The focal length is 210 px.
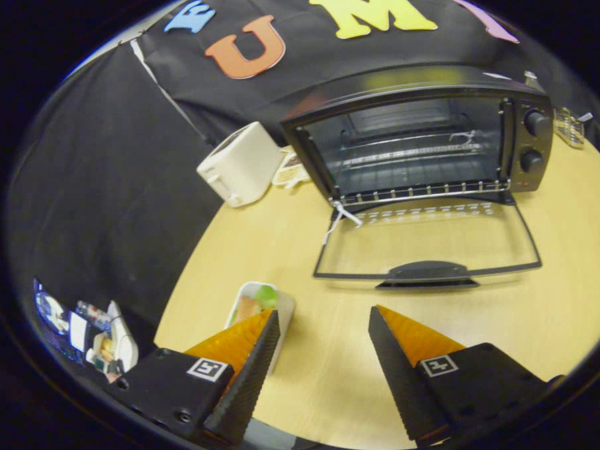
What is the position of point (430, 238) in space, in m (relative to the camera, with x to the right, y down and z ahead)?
(0.176, 0.021, 0.251)

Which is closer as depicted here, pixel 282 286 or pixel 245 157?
pixel 282 286

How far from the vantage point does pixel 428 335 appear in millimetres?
83

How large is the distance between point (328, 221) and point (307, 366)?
269 mm

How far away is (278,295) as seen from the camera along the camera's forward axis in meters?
0.25

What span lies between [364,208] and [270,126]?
2.100 feet

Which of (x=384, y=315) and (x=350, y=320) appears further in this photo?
(x=350, y=320)

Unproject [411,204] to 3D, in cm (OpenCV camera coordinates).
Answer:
(17.8, -3.8, 30.9)

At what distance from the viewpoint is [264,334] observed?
4.17 inches

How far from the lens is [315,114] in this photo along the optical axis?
0.715ft

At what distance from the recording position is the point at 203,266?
462mm

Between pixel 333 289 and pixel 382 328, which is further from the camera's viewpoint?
pixel 333 289

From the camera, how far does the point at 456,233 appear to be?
0.763 ft

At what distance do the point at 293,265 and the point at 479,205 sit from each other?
12.50 inches

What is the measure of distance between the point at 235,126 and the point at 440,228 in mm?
872

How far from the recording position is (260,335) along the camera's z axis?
105 millimetres

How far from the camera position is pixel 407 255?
0.827ft

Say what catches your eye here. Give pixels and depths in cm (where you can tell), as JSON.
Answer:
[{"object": "small white tray", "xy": [284, 304], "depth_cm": 25.7}, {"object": "table", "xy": [570, 265]}, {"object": "white rounded toaster", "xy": [240, 163], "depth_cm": 45.0}, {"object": "toaster oven", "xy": [417, 141]}, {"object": "curved handle", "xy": [427, 272], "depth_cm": 19.7}]
